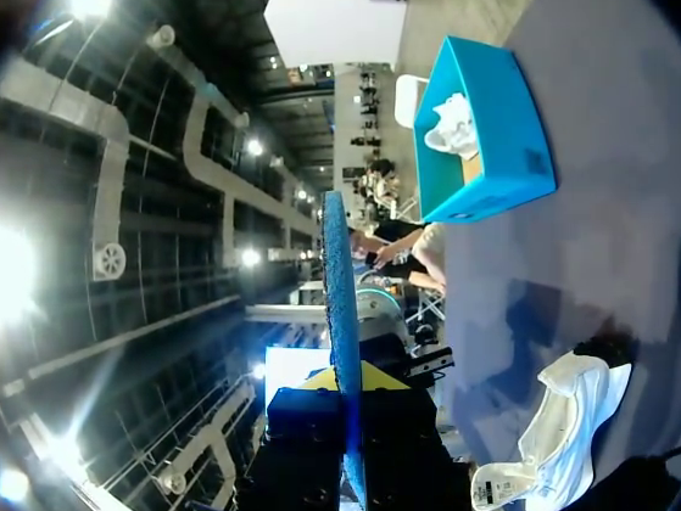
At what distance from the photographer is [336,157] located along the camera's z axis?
7079 mm

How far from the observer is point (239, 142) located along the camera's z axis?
20.666 ft

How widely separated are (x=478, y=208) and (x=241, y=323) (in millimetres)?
6770

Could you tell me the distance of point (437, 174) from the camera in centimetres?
64.9

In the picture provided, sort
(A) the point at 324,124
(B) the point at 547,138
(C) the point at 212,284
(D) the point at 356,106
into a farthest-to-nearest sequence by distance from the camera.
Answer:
(A) the point at 324,124, (D) the point at 356,106, (C) the point at 212,284, (B) the point at 547,138

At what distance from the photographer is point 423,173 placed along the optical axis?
2.139 ft

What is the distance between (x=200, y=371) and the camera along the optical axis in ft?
15.65

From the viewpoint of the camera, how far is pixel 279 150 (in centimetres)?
745.1

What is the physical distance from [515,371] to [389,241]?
1413 millimetres

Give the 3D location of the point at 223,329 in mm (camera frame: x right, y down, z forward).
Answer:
(-2872, 1756, 5620)

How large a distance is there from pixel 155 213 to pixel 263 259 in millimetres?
3642

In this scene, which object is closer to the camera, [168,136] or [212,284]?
[168,136]

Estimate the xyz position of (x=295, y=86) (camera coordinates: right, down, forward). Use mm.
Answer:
(-1400, -5062, 6411)

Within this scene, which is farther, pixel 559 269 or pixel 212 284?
pixel 212 284

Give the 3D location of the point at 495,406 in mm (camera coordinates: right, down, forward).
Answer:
(349, 342, 428)

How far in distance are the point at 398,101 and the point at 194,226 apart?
5.12 meters

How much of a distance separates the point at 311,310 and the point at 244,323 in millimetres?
1864

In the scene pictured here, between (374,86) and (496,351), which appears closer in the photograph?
(496,351)

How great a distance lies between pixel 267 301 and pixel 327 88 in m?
6.47

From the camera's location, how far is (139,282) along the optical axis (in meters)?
3.69

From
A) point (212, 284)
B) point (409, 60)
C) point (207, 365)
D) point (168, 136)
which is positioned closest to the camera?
point (409, 60)

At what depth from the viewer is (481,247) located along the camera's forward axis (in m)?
0.57

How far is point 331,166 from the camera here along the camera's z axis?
7.41 metres
